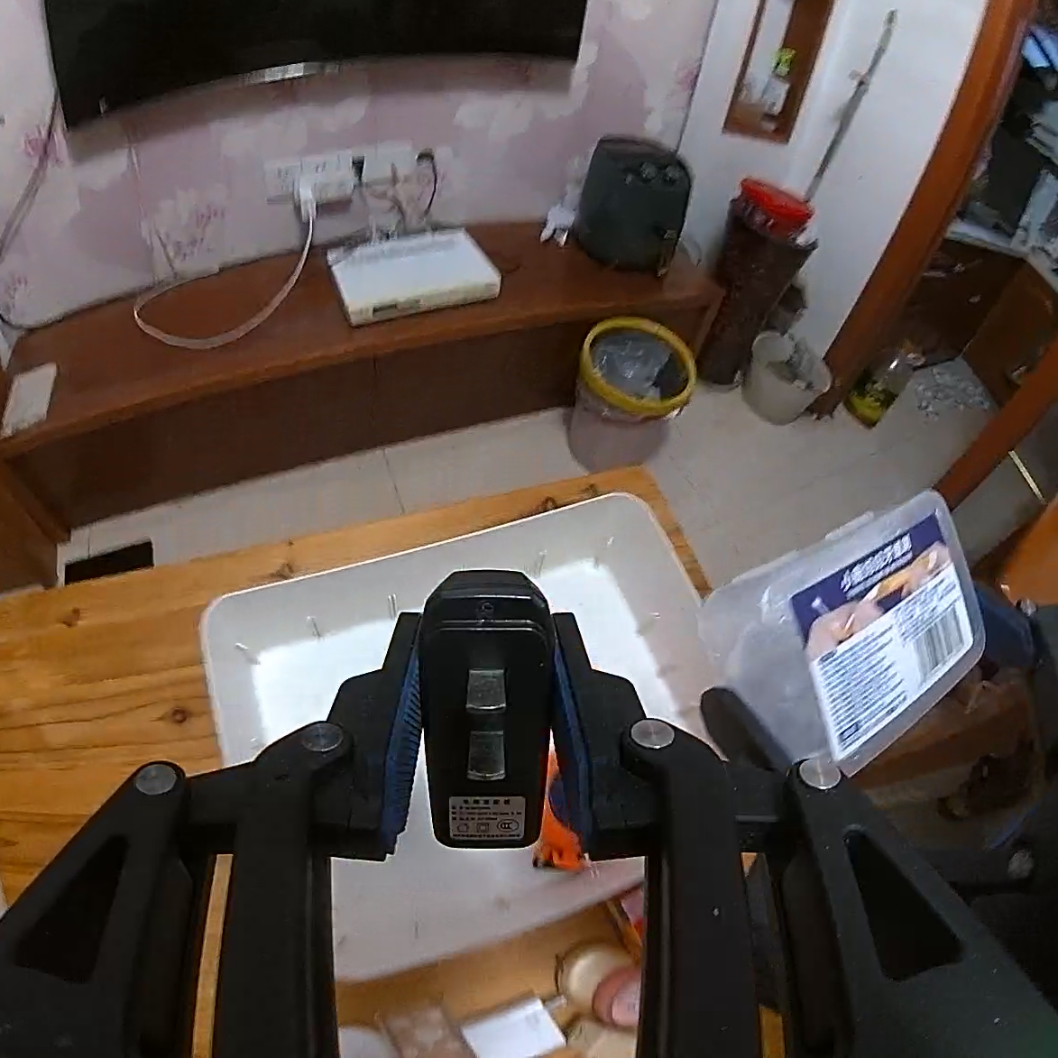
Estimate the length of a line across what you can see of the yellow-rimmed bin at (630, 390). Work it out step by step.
Real span ≈ 23.4 cm
Edge pixels: (577, 387), (685, 405)
Span in the image = √((685 − 577)² + (405 − 387)²) = 109 px
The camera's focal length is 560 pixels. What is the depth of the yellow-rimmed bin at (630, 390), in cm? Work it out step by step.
Distance = focal length × real span / span in the image = 560 × 23.4 / 109 = 120.2 cm
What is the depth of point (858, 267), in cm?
120.9
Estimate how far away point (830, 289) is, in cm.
132.7
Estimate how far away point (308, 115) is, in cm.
91.6
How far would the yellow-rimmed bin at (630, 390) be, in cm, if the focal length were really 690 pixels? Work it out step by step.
Distance = focal length × real span / span in the image = 690 × 23.4 / 109 = 148.1 cm
